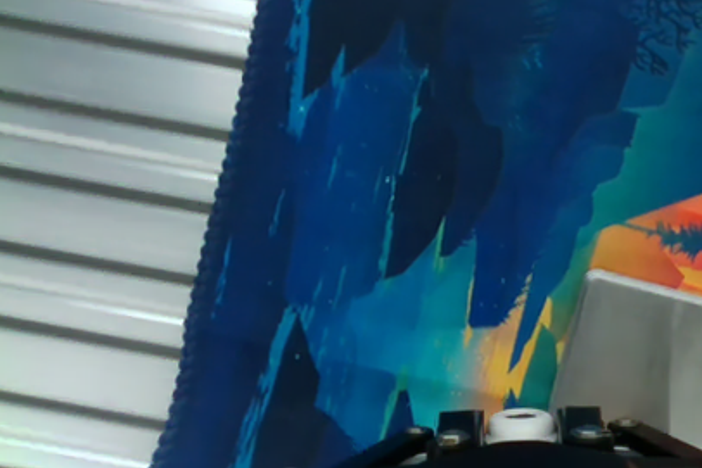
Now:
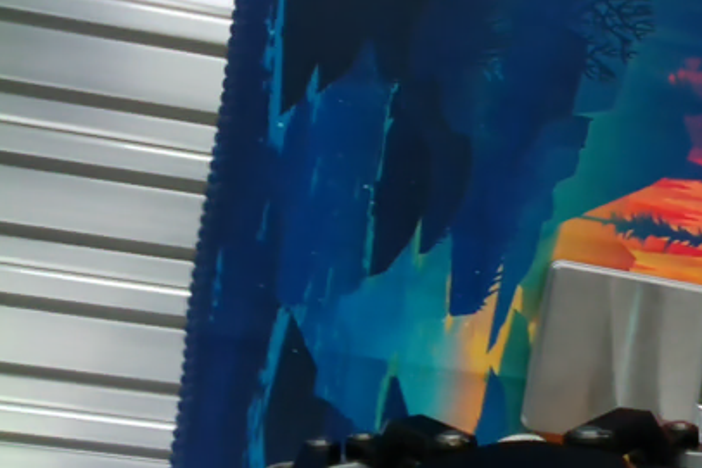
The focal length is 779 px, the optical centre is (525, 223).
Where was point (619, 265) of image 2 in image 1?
[665, 281]
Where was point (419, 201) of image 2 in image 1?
[443, 198]
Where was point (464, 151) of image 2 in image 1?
[495, 145]
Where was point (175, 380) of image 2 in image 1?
[170, 378]
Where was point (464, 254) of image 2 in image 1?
[489, 260]
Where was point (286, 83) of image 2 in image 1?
[310, 65]
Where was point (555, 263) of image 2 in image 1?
[591, 274]
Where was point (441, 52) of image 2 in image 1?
[477, 37]
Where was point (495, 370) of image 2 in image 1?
[515, 393]
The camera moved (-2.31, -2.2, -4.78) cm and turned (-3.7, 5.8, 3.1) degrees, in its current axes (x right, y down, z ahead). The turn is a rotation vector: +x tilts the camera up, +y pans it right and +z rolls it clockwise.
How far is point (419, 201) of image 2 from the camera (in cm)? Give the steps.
Match in image 1: (443, 198)
Lens distortion: small
Without the rotation = (443, 198) rotated by (3.7, -5.8, -3.1) degrees = (359, 153)
Disparity in x = 359 - 419 = -60 px
Pixels from centre = 359 - 525 = -166 px
Depth = (focal length * move right - pixels from centre * move ahead) / disparity = (779 * (-2.31) - (-166) * (-4.78)) / (-60) = (-1799.49 - 793.48) / (-60) = -2592.97 / (-60) = 43.2 cm
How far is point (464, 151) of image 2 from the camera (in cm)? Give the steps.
Match in image 1: (495, 145)
Lens distortion: small
Without the rotation = (495, 145) rotated by (3.7, -5.8, -3.1) degrees = (409, 97)
Disparity in x = 409 - 464 = -55 px
Pixels from centre = 409 - 525 = -116 px
Depth = (focal length * move right - pixels from centre * move ahead) / disparity = (779 * (-2.31) - (-116) * (-4.78)) / (-55) = (-1799.49 - 554.48) / (-55) = -2353.97 / (-55) = 42.8 cm
